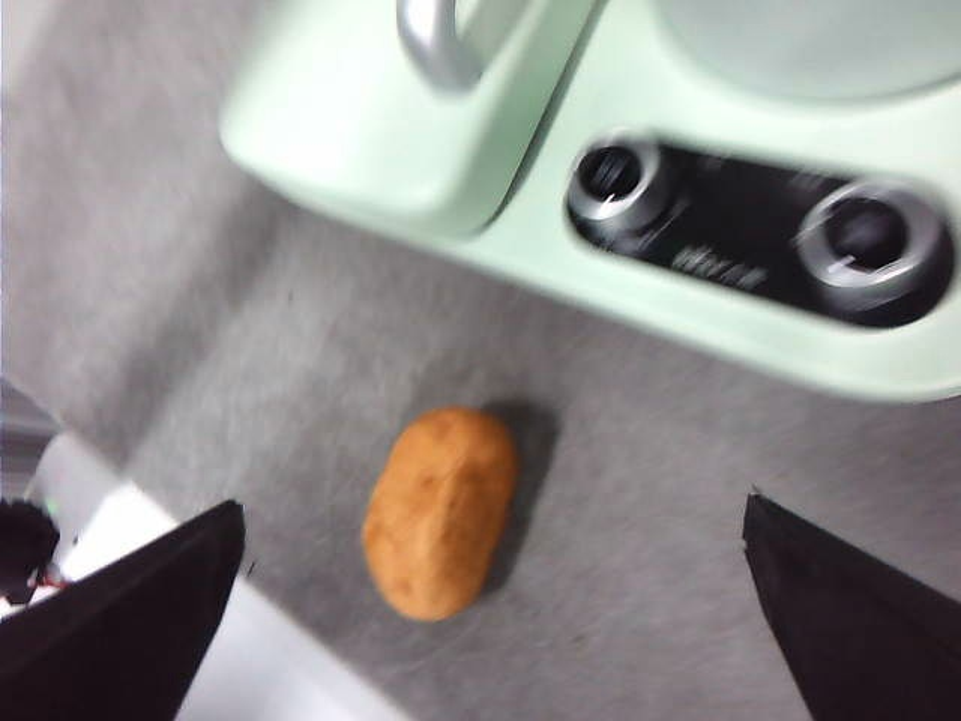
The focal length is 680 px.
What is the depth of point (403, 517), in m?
0.28
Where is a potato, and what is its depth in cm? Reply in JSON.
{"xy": [442, 494], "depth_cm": 27.2}
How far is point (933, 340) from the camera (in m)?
0.20
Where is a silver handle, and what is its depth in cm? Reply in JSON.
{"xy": [445, 60], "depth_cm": 25.0}
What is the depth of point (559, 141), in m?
0.28
